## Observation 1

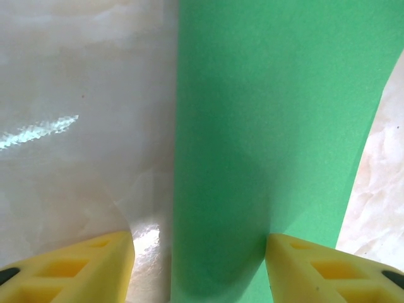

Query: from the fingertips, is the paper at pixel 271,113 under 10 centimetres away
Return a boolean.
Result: true
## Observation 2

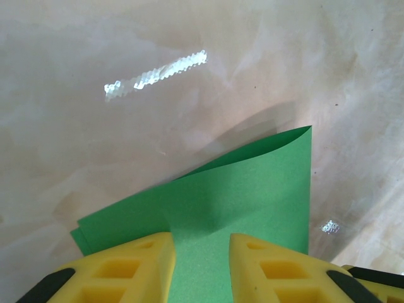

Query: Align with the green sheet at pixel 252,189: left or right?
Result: right
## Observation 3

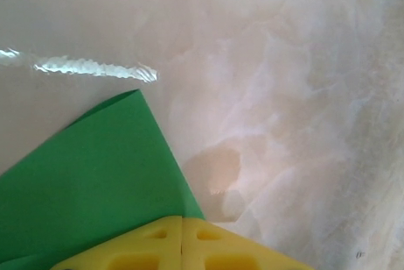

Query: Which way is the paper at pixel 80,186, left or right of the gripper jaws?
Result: left
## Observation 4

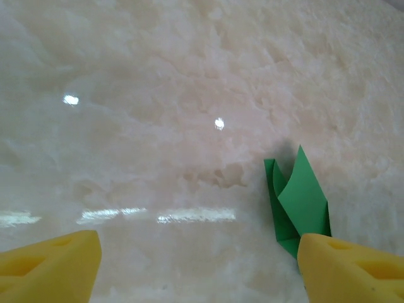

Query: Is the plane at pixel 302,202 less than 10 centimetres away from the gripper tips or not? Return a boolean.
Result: false
